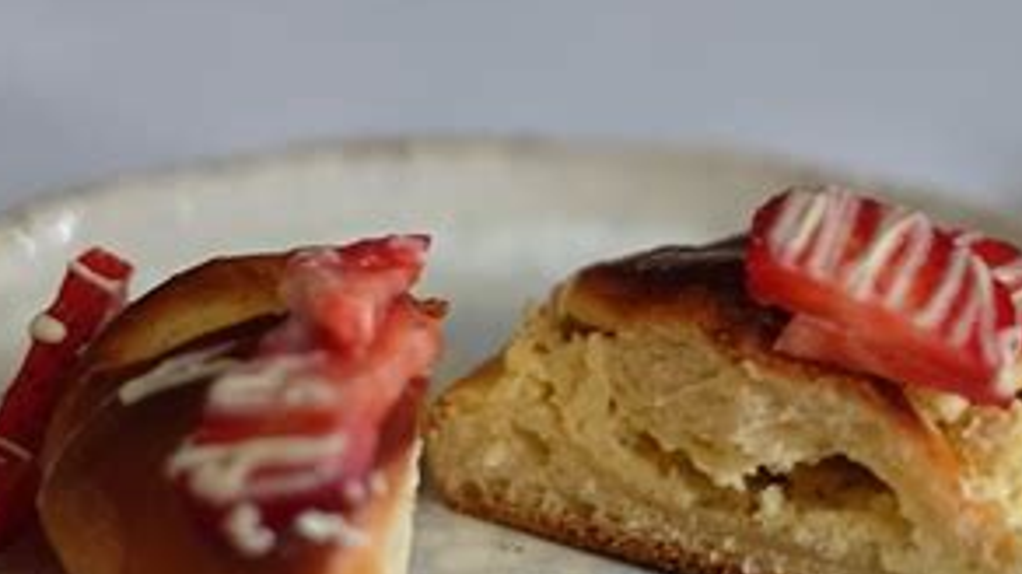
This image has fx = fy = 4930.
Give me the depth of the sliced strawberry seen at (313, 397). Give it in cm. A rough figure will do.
About 52 centimeters.

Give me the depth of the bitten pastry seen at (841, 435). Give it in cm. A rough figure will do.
About 55 centimeters.

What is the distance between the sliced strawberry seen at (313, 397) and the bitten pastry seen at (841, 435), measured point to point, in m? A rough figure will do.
About 0.06 meters.

